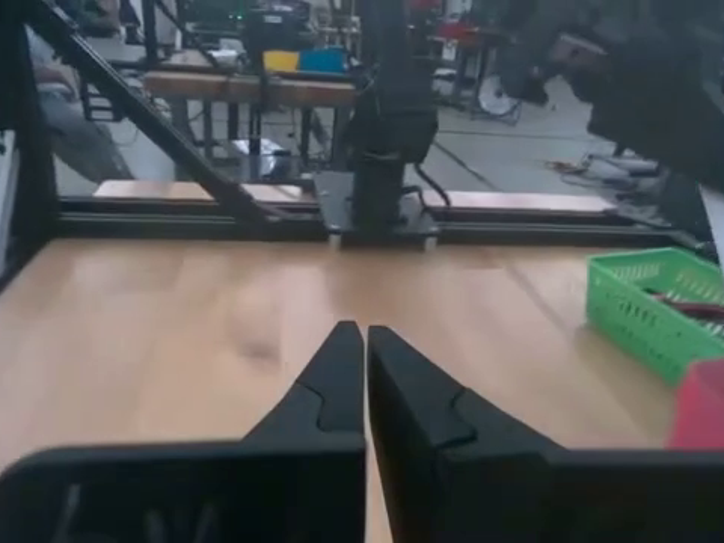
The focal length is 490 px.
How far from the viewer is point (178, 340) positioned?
359mm

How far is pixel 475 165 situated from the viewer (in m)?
3.615

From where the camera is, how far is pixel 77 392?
301 mm

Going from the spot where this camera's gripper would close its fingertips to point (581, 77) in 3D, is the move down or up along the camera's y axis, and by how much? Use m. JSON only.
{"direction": "up", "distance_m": 0.112}

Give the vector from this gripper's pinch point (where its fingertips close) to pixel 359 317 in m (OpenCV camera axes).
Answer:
(-0.006, 0.021, 0.305)

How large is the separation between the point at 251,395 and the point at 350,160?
305mm

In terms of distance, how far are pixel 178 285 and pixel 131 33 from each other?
1.588 metres

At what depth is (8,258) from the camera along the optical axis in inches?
16.75

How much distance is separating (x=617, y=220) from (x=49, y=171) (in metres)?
0.659

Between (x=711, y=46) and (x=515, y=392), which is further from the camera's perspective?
(x=515, y=392)

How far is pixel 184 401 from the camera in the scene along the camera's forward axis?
305mm

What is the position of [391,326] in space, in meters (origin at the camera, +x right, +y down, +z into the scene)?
(0.023, 0.045, 0.409)

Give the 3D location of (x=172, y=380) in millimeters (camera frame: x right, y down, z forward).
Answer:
(-127, 73, 321)

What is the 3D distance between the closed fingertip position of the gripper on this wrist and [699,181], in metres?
0.205

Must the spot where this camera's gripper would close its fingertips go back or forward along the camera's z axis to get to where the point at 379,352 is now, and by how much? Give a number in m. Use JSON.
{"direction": "back", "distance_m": 0.021}

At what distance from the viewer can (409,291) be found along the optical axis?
46.4 cm

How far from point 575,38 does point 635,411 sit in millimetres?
255

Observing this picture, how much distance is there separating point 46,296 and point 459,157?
3.620 m

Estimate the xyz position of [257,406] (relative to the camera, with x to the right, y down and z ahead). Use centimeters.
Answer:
(-6.7, 8.6, 30.9)

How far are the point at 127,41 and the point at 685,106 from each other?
1.825m

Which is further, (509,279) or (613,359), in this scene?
(509,279)

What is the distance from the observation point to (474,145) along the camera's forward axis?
4.092 metres

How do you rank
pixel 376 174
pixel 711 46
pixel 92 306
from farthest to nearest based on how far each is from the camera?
pixel 376 174
pixel 92 306
pixel 711 46

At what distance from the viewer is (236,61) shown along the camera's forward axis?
1.726 metres

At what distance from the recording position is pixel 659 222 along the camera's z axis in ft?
2.141

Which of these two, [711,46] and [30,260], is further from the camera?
[30,260]

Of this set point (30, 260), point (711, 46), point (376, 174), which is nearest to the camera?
point (711, 46)
